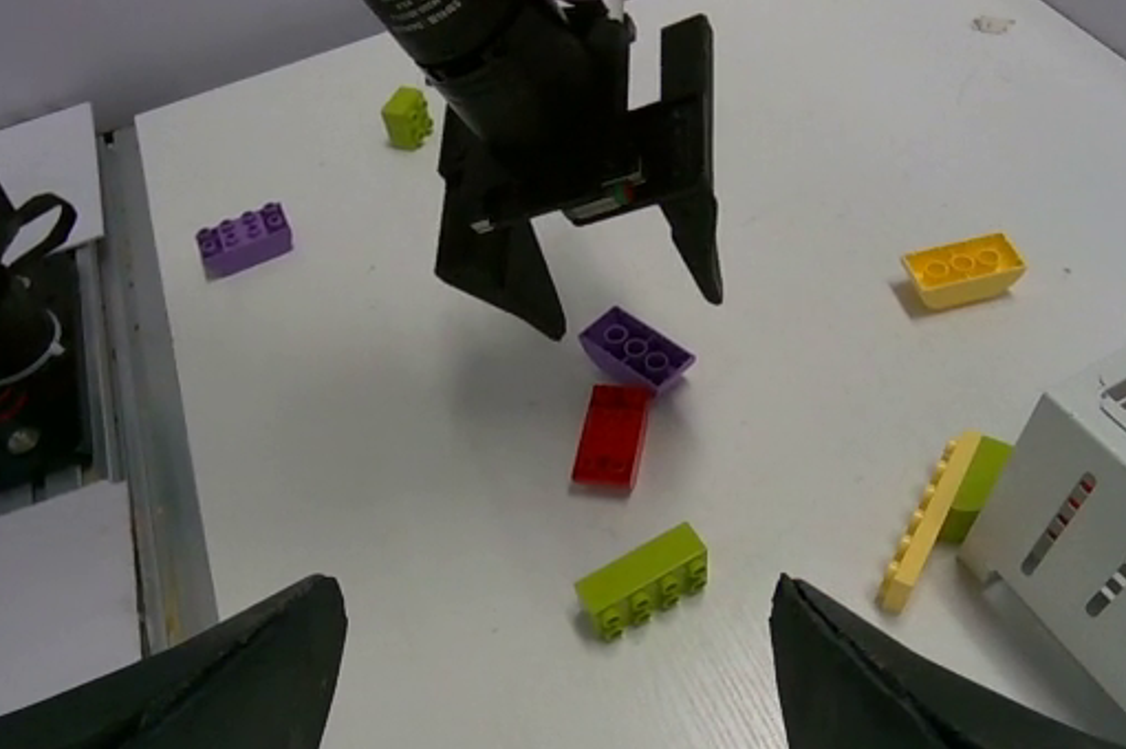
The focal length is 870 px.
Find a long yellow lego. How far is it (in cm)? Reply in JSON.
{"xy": [913, 549], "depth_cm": 40.0}
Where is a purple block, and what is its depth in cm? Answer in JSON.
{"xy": [624, 346], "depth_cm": 49.6}
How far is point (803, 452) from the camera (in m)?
0.472
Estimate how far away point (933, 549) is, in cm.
43.3
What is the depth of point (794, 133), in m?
0.616
